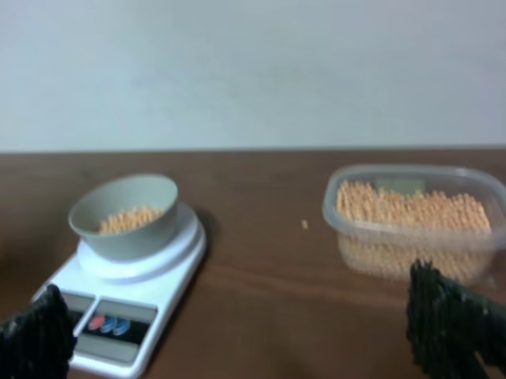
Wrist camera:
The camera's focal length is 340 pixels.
Question: What's the distance to the bowl at (143,190) from the camera position? Measure in inches.
Answer: 16.5 inches

Question: Distance of the scale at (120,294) from the gripper fingertips? Measure in inches.
Answer: 10.8 inches

Question: does the gripper need to shift right to line up with the bowl at (143,190)
Answer: no

